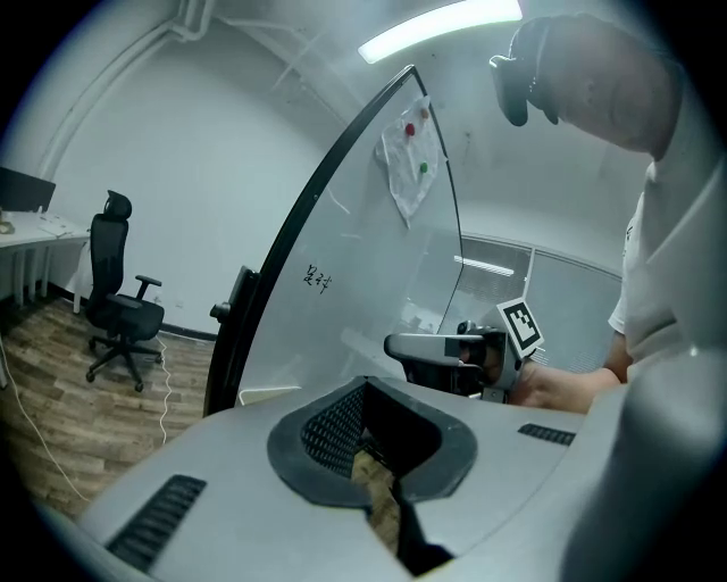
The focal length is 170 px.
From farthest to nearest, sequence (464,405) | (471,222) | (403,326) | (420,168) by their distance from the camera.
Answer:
(471,222), (403,326), (420,168), (464,405)

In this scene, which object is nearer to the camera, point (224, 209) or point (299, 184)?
point (224, 209)

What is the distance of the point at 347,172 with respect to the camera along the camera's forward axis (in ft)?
0.716

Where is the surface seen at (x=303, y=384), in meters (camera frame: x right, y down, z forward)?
(-0.112, 0.172, 0.290)

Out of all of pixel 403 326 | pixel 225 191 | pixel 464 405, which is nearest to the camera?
pixel 464 405

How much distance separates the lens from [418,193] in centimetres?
38.0

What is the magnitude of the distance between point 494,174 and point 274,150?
2.762m

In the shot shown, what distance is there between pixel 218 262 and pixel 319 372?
1859 mm

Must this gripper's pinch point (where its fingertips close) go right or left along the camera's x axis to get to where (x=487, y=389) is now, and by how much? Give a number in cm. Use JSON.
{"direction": "right", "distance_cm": 12.4}

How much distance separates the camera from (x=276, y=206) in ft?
5.583

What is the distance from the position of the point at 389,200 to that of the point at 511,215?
218.7 cm

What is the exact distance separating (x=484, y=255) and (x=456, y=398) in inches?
83.16

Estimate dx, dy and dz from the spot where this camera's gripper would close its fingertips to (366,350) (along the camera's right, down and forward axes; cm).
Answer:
(-0.1, 9.4, 31.6)

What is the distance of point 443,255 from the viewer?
698 mm

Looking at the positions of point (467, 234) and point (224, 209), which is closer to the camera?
point (224, 209)

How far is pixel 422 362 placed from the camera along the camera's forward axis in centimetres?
16.6

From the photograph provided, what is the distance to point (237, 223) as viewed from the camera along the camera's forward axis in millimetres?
1467

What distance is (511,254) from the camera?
147.9 cm

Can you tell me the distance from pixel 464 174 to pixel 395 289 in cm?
266.5

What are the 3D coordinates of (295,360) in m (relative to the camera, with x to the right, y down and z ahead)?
(-0.110, 0.111, 0.259)

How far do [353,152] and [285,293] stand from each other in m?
0.227

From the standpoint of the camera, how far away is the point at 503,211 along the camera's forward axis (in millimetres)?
1586

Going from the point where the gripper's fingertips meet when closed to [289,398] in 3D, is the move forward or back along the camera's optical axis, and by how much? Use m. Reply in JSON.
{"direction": "back", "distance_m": 0.038}

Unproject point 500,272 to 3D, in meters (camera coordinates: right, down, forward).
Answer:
(1.447, -0.223, 1.529)

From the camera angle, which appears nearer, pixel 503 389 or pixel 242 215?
pixel 503 389

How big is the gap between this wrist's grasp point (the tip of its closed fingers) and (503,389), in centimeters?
15.0

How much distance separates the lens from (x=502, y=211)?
1.592 metres
